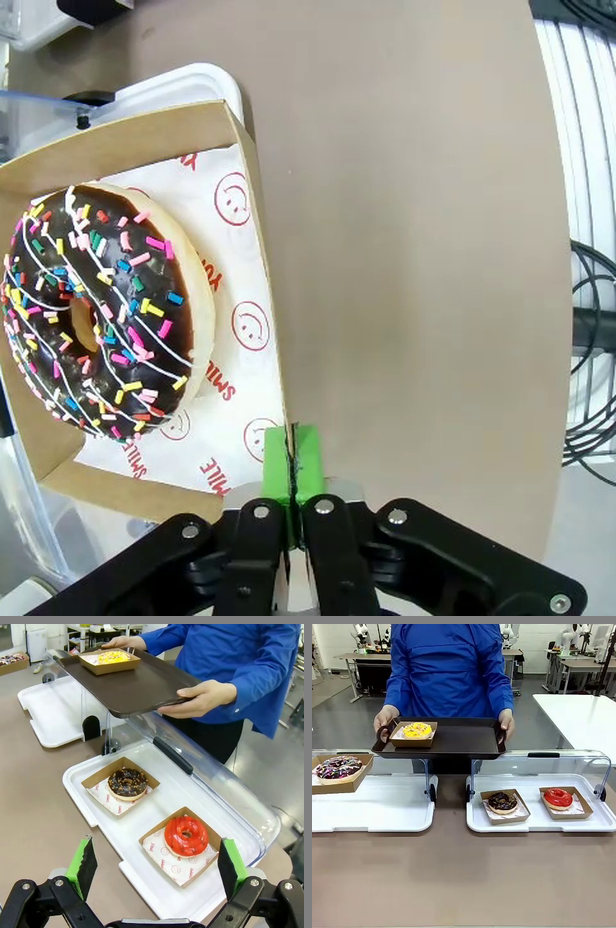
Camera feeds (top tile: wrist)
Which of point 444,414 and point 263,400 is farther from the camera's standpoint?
point 444,414

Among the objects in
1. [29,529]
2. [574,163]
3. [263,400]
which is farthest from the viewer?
[574,163]

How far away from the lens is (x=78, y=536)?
34.0 centimetres

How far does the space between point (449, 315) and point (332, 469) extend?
17.9 cm

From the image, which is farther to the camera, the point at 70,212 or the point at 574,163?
the point at 574,163

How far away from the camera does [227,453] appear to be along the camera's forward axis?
17.3 cm

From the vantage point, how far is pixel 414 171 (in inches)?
13.83

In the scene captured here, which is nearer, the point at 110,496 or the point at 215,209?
the point at 215,209

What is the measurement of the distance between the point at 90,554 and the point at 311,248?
34.3 centimetres

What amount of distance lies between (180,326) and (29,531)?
1.066 ft

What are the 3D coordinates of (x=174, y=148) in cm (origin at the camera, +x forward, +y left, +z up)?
(14.6, 4.5, 5.4)

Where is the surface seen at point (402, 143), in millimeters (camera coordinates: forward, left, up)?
(350, -76, 130)

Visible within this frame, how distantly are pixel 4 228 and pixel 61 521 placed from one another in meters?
0.28

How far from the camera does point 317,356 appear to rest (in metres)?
0.40

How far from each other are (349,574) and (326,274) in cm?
32.1

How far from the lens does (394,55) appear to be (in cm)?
33.7

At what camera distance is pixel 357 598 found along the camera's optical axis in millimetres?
70

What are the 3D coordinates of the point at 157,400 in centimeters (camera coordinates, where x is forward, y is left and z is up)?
(14.0, 4.7, -3.0)

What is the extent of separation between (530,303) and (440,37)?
22.5 cm

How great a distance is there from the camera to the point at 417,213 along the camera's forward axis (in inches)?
14.06

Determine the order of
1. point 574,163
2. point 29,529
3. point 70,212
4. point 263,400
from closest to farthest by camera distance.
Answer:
point 70,212 → point 263,400 → point 29,529 → point 574,163

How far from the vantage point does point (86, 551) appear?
1.129ft

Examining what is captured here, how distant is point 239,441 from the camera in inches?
6.70
